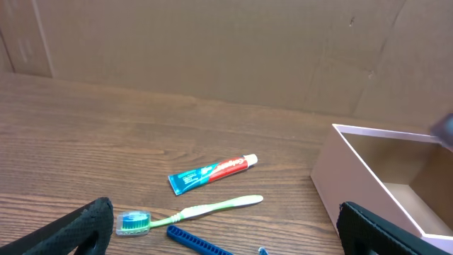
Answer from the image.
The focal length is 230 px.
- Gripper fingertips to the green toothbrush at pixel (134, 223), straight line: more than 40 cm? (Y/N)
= N.
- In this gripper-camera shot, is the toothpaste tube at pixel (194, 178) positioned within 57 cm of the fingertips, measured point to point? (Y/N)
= Y.
